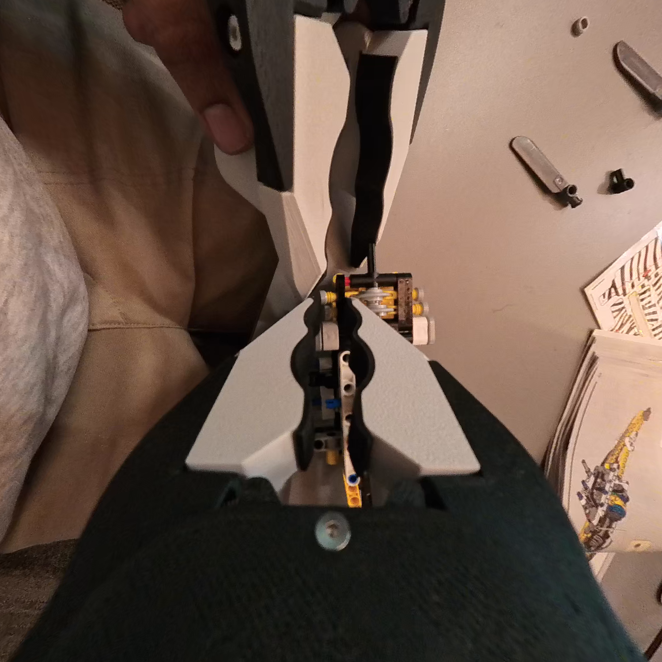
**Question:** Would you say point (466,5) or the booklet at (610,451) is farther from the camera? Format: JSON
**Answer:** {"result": "booklet at (610,451)"}

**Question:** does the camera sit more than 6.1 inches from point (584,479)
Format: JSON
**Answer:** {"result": true}

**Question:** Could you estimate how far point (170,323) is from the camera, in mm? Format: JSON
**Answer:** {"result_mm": 215}

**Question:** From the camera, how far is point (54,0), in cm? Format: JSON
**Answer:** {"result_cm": 17.6}

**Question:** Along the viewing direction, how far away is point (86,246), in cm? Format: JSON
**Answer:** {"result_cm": 18.3}

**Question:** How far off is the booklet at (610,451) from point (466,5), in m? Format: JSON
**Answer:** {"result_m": 0.338}

